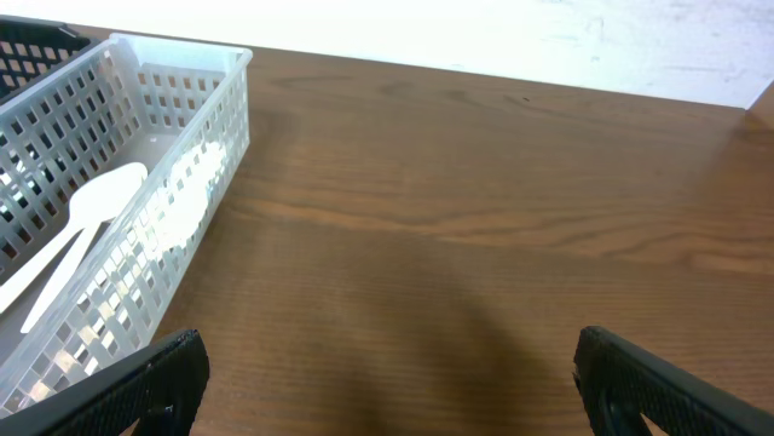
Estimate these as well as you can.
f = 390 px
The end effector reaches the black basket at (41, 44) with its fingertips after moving 290 mm left, 67 mm up and 284 mm forward.
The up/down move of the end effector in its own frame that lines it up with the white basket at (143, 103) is 18 mm up.
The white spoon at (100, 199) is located 295 mm from the end effector's fingertips.
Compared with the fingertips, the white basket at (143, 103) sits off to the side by 220 mm left.
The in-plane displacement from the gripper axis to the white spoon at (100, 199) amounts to 214 mm left and 39 mm down.
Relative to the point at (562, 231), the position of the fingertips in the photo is lower.
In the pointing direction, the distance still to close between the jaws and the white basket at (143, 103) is 290 mm.
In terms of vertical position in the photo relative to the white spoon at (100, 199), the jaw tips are further down.
